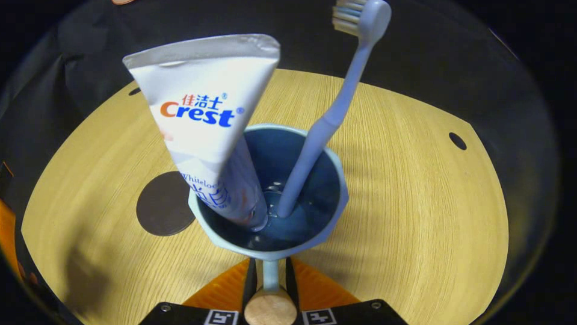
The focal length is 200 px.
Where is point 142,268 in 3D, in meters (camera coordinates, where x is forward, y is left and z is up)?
(0.149, 0.177, -0.147)

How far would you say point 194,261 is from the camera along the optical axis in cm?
16.8

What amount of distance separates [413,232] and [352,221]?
0.299 feet

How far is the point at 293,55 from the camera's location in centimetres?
38.5

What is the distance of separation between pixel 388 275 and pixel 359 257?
50 mm

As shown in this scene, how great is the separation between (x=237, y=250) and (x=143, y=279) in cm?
18.9

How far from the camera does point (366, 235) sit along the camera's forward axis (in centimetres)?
19.8

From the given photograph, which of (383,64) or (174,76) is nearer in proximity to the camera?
(174,76)

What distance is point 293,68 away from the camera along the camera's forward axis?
42.9 cm

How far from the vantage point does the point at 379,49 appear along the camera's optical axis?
0.298 meters

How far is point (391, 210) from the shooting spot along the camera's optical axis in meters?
0.216

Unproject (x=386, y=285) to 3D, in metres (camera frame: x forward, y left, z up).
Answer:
(0.157, -0.121, -0.156)

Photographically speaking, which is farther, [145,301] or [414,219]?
[414,219]

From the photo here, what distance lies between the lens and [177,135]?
0.191ft

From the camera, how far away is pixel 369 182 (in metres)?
0.242

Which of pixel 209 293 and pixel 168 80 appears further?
pixel 209 293

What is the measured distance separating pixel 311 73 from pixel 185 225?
447mm

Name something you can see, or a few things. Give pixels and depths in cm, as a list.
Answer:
- counter [410,208]: 21.7 cm
